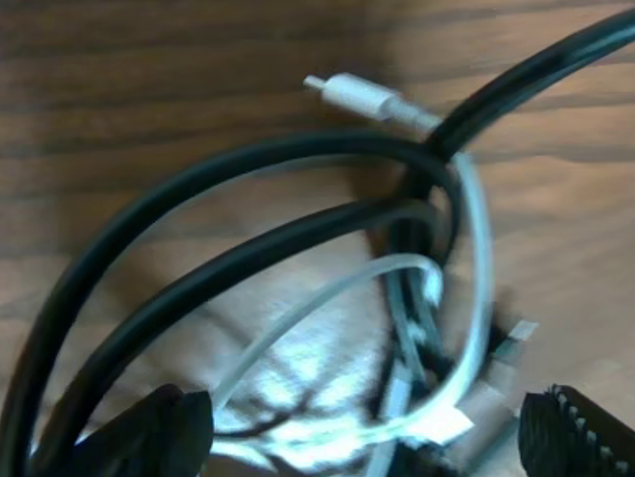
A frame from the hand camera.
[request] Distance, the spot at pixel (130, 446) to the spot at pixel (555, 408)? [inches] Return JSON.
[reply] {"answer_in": 2.6}
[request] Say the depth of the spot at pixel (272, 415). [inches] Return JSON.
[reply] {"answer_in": 6.0}
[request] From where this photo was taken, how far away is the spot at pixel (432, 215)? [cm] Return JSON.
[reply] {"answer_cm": 14.3}
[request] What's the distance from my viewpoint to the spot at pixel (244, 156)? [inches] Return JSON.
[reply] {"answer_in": 5.5}
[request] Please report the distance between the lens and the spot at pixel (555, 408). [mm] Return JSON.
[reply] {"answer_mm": 86}
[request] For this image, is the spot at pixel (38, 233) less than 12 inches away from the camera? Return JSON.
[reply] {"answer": true}
